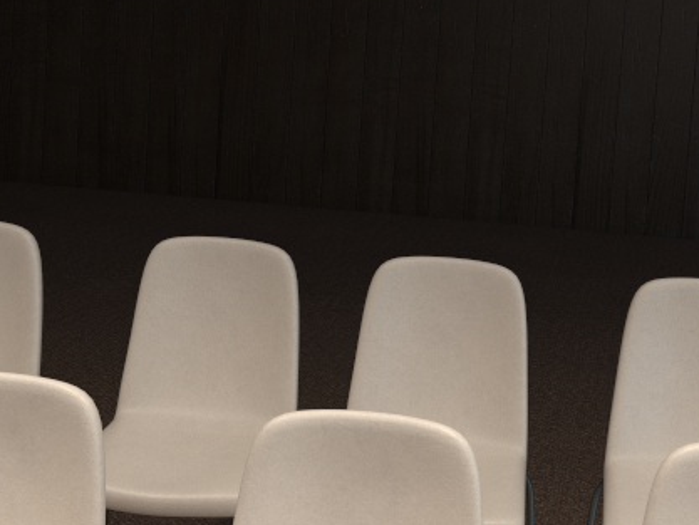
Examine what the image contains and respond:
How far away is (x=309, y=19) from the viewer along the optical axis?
861 centimetres

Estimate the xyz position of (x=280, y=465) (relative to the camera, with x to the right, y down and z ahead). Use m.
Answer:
(-0.11, 0.32, 2.41)

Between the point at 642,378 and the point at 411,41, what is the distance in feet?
17.4

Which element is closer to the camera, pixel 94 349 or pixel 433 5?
pixel 94 349

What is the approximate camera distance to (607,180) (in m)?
8.49

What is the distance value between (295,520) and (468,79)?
6.29 metres

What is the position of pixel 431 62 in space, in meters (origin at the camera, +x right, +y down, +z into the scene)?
(0.48, -1.16, 8.52)

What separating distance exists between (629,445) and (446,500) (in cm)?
119

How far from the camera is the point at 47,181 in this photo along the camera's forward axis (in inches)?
358

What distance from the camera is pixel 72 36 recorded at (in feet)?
29.1

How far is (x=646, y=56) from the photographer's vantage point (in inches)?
326

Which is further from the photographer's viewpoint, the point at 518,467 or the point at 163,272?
the point at 163,272

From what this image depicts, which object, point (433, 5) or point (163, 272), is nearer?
point (163, 272)

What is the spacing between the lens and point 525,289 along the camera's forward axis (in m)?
7.09

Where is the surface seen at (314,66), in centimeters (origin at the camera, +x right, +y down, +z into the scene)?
(-21, -115, 865)

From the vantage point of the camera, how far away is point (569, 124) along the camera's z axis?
27.7 ft

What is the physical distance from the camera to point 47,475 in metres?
2.53

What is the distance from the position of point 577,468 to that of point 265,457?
254 cm

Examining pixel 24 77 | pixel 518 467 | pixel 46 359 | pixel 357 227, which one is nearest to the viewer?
pixel 518 467

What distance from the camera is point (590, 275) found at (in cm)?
743

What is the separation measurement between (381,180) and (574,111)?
121 cm

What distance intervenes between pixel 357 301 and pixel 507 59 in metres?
2.35

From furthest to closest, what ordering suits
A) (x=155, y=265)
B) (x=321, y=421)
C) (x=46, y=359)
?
(x=46, y=359), (x=155, y=265), (x=321, y=421)
